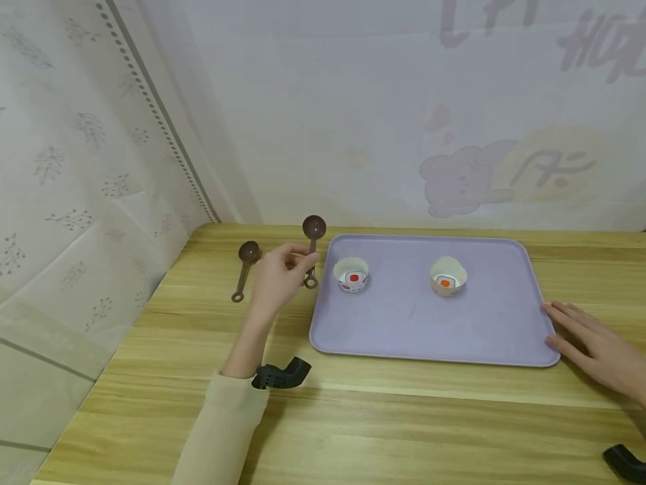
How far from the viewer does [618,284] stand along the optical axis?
48.5 cm

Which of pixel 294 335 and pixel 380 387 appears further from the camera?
pixel 294 335

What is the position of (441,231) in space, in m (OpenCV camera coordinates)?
(0.247, -0.024, 0.629)

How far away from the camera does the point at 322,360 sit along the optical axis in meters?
0.48

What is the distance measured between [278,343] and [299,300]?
0.09 m

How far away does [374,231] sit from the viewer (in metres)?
0.65

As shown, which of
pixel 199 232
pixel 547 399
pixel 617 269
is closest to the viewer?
pixel 547 399

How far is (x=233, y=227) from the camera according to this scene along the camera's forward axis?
71.2 cm

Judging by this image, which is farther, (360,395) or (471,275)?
(471,275)

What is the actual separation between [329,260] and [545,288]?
38.7cm

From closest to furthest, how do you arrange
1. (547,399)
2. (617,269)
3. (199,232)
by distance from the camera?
(547,399)
(617,269)
(199,232)

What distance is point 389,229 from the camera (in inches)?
25.72

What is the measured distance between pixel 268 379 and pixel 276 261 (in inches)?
6.36

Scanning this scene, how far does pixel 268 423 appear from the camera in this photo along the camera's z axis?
439mm

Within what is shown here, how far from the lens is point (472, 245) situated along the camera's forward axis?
0.59 meters

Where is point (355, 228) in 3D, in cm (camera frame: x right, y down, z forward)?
(6.9, -3.3, 66.2)

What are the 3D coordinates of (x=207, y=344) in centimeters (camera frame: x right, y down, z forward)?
(-18.5, 18.3, 53.7)

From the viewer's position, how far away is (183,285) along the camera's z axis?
2.017 feet

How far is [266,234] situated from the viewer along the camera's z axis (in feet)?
2.22

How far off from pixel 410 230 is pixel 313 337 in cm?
31.2

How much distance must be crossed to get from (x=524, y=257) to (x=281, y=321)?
0.46 metres

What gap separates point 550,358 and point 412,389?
21.0 cm

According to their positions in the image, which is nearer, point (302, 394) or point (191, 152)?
point (302, 394)
